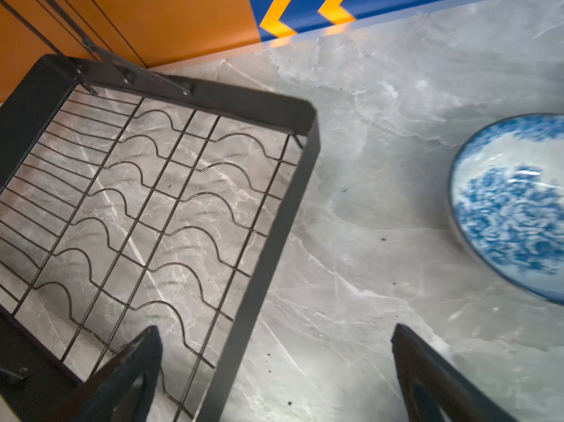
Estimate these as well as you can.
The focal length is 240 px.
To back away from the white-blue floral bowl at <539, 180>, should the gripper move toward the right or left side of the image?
left
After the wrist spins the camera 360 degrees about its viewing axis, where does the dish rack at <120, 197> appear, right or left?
left
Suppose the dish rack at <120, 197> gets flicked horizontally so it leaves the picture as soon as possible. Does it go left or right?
left
